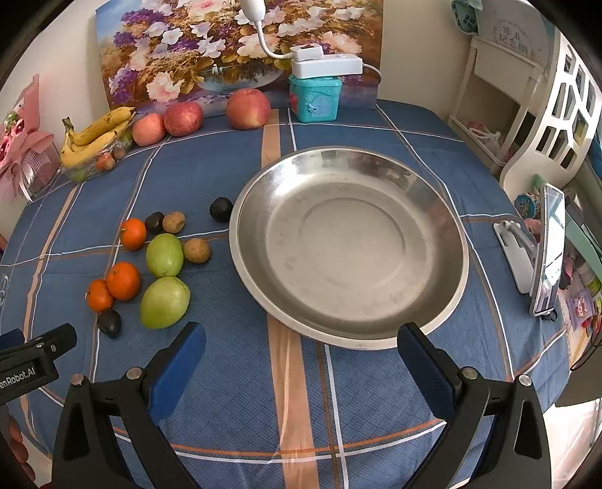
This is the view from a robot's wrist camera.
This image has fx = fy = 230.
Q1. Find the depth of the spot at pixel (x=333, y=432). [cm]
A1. 13.9

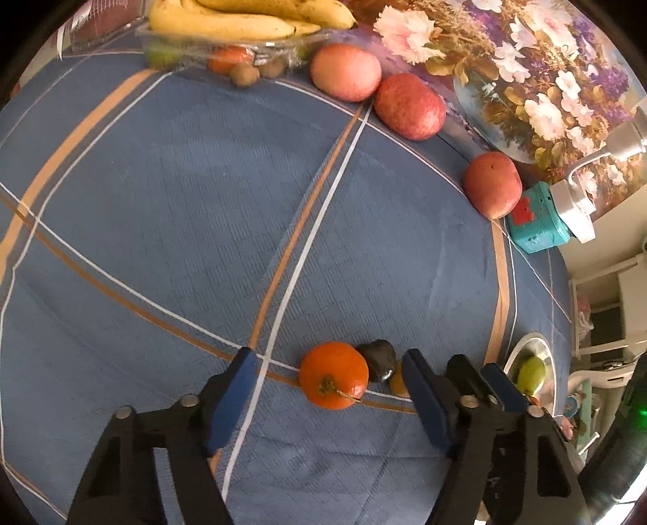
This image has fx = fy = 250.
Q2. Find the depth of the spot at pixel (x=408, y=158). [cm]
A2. 21.4

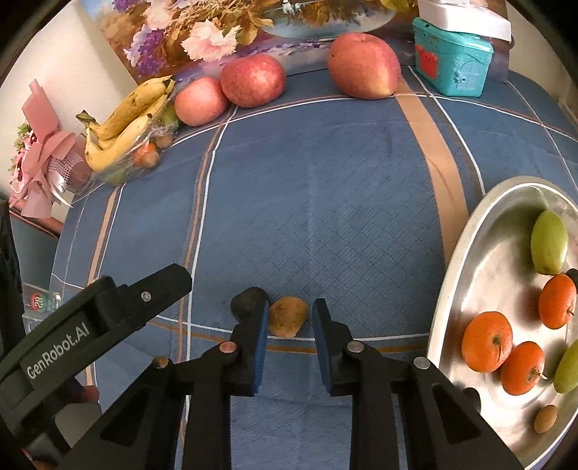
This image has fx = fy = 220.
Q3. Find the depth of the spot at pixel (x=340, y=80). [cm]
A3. 16.8

